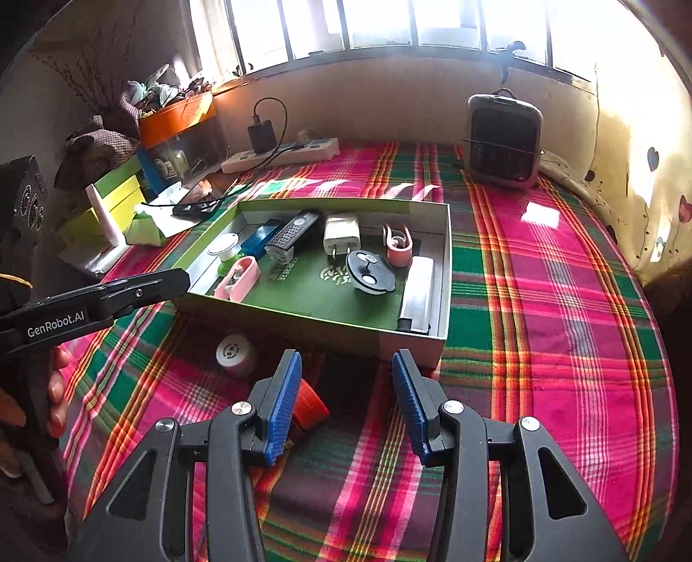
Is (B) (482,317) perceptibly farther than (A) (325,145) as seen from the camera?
No

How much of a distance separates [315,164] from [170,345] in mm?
389

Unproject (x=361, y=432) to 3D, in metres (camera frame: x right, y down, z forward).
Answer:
(0.010, 0.083, 0.140)

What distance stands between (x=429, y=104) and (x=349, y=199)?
36.6cm

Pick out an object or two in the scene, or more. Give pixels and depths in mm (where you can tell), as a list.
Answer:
- white round cap (235, 352): 168 mm
- silver bar (418, 294): 191 mm
- white charger (341, 233): 237 mm
- grey heater (504, 143): 272 mm
- green-rimmed box (445, 268)
- black round plug (369, 272): 200 mm

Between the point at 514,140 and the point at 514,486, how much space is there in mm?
378

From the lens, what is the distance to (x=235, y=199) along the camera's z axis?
1.273ft

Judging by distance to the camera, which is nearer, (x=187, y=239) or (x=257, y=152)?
(x=187, y=239)

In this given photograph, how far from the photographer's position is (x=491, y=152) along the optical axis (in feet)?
0.953

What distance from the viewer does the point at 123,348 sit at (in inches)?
8.12

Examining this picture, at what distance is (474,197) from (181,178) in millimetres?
654

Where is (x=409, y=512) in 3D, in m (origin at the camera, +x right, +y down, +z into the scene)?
(0.035, 0.118, 0.101)

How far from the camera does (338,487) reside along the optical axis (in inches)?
4.61

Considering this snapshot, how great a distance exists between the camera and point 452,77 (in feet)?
1.178

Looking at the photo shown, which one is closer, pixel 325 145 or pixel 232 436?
pixel 232 436

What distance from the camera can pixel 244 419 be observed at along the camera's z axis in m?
0.071

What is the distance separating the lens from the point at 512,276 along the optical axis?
203mm

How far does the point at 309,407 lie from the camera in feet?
0.429
